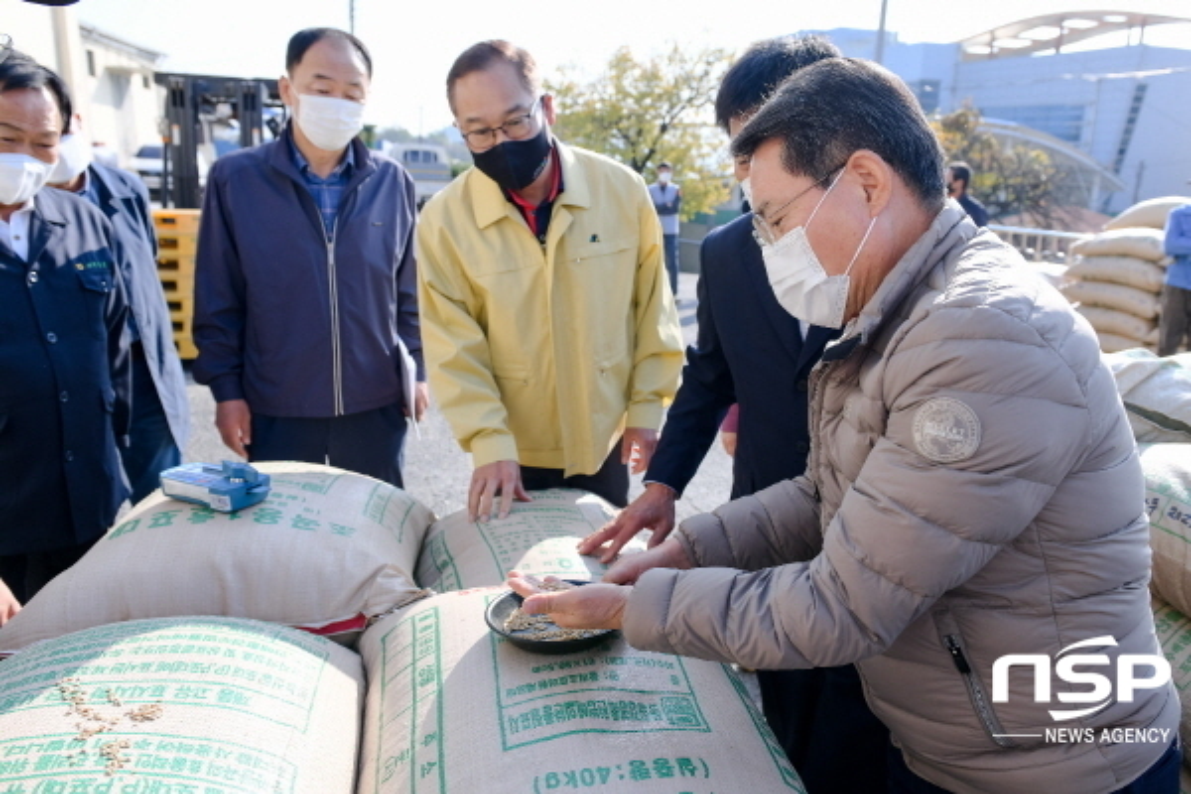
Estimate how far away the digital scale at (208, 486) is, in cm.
206.8
